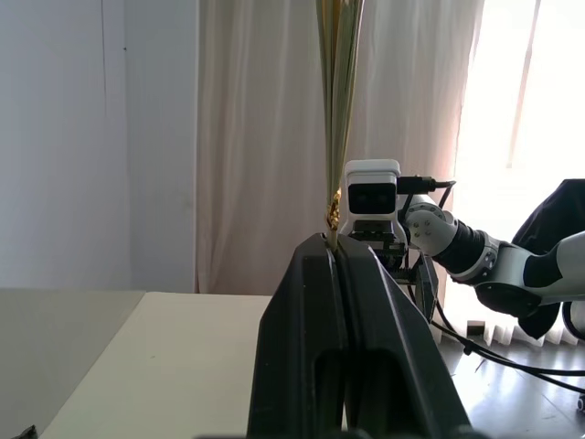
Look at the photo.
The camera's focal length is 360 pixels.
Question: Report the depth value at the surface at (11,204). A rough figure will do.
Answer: 83 centimeters.

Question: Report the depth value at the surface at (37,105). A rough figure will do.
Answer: 89 centimeters.

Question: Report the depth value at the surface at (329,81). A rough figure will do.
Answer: 7 centimeters.

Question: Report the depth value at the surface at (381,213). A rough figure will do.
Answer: 32 centimeters.

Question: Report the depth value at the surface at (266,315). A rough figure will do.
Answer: 7 centimeters.

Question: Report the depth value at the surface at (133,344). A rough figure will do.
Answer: 53 centimeters.

